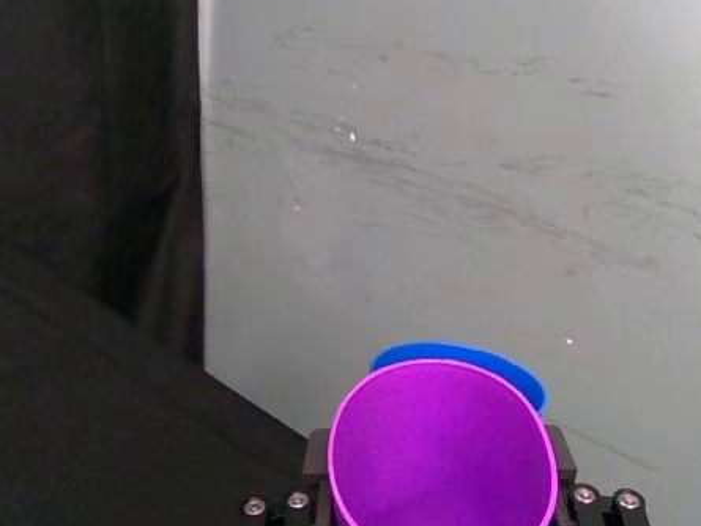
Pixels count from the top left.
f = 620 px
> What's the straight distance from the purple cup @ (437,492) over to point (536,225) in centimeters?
47.5 centimeters.
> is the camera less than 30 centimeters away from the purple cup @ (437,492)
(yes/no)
Yes.
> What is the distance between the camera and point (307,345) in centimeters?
88.7 centimeters.
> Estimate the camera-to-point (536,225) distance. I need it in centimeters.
61.0 centimeters.
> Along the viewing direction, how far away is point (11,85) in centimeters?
75.6 centimeters.
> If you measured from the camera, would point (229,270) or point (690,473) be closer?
Point (690,473).
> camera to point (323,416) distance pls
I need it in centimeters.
89.6 centimeters.
